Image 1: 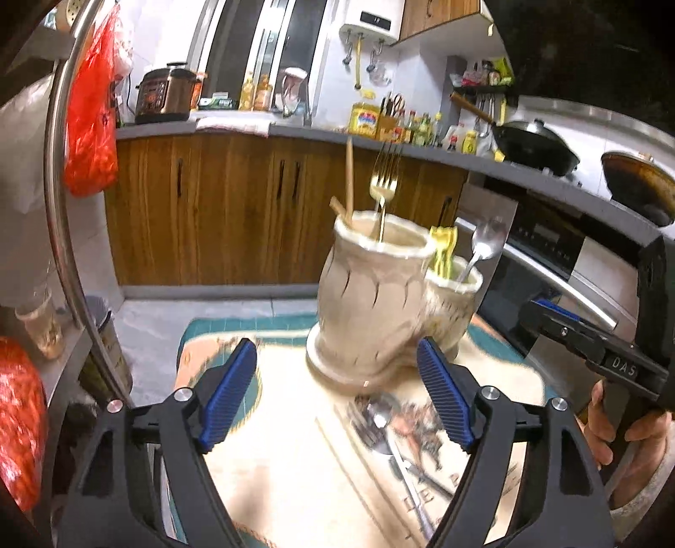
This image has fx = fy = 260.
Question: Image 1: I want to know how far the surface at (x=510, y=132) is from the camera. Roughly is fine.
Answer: 59 centimeters

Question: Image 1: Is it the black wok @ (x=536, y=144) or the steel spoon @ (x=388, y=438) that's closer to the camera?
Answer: the steel spoon

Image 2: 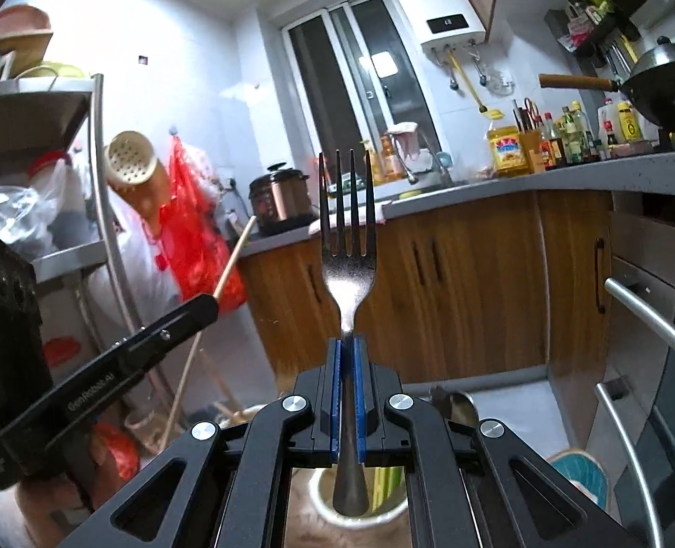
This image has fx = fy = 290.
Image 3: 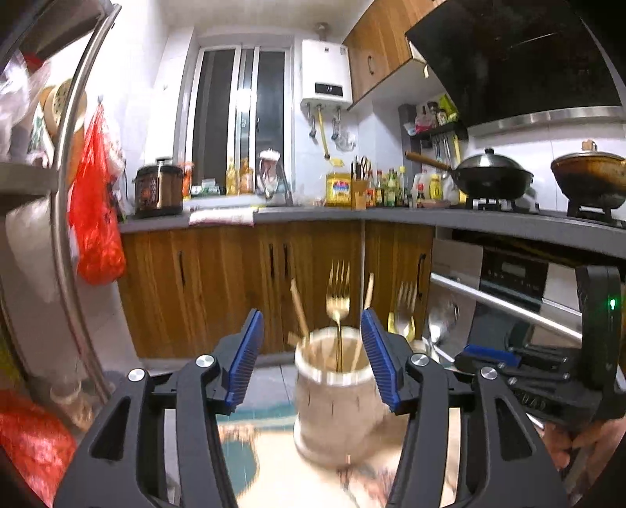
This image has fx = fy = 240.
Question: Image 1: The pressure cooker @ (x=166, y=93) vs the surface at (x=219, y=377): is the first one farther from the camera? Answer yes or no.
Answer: yes

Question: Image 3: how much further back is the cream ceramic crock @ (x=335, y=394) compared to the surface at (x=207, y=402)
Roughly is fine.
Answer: 12 centimeters

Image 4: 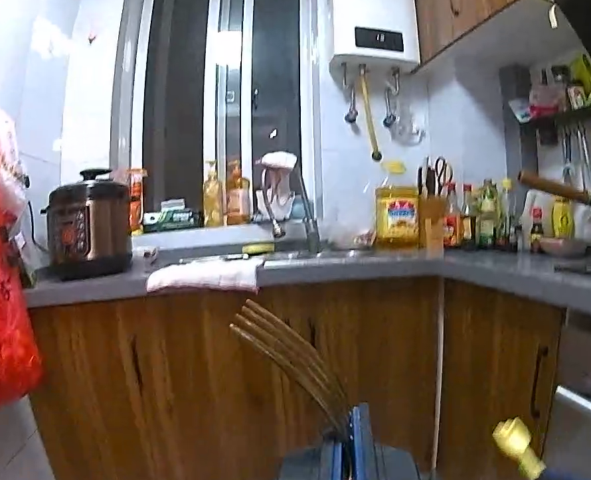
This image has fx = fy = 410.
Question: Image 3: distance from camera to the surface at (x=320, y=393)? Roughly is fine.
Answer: 19 centimeters

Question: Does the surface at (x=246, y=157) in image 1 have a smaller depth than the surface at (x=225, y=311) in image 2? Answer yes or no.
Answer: yes

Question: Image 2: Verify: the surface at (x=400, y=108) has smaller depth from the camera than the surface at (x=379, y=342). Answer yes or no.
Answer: no

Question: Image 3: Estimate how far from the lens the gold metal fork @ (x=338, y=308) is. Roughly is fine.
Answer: 26 centimeters

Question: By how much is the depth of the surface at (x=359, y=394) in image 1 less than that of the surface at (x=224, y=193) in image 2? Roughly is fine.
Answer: 100 centimeters

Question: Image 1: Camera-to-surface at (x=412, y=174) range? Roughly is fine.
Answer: 86 centimeters

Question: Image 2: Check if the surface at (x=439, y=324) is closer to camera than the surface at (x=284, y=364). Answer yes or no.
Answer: yes

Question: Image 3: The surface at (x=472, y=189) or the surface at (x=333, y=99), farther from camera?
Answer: the surface at (x=333, y=99)

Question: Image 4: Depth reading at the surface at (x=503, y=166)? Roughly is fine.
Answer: 142 centimeters

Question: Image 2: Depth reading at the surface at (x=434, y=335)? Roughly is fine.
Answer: 100 centimeters

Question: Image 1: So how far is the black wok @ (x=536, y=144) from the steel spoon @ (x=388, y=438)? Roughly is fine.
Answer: 87 centimeters

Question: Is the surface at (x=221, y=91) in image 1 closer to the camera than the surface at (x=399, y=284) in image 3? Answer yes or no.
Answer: no

